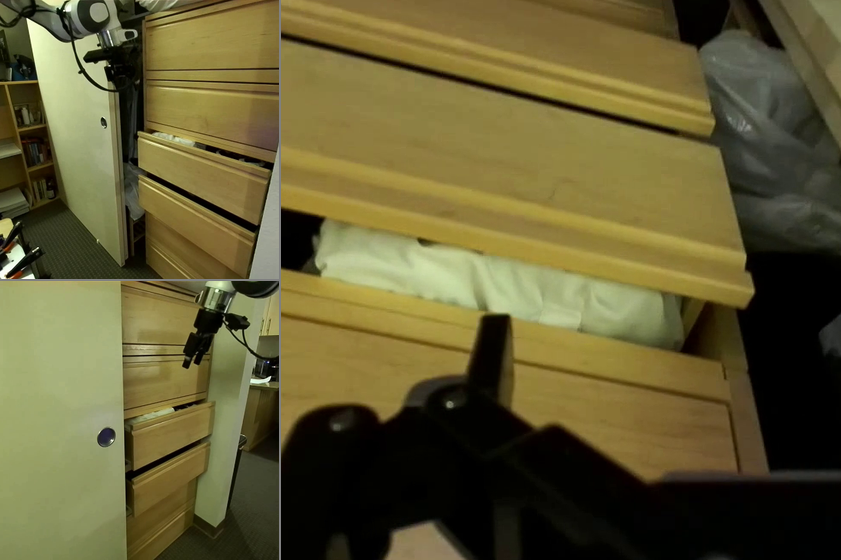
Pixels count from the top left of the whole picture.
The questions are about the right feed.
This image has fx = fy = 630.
### Give the depth of the rail seen at 608,354 relative to the camera. Use mm. Just the number.
468

### What's farther from the viewpoint: the spot at pixel 614,151 or the spot at pixel 496,280?
spot at pixel 614,151

### please estimate depth for the spot at pixel 499,223
Use mm. Just the number.
453

### Okay, the spot at pixel 493,330 versus the spot at pixel 465,311: which one's closer to the camera?
spot at pixel 493,330

### Find the depth of the spot at pixel 518,252. Use mm. Just the number.
448

### need distance the rail seen at 608,354 to the spot at pixel 518,252
Use mm. Just the number.
102

